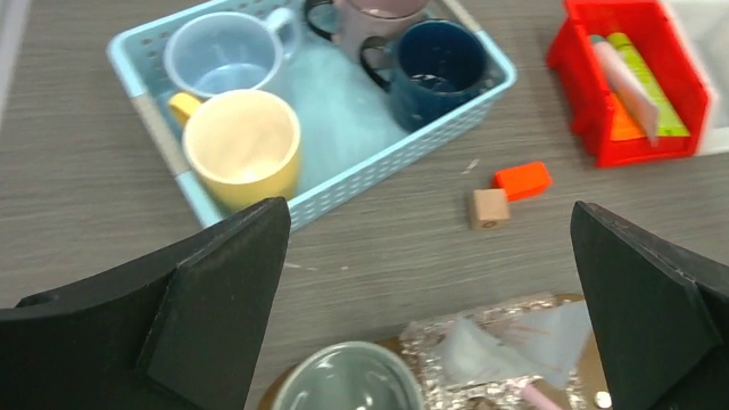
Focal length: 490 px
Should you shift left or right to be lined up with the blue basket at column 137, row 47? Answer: left
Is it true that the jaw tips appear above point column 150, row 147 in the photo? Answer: no
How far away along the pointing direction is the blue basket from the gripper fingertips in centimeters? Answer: roughly 25.3 cm
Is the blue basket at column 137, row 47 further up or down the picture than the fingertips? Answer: up
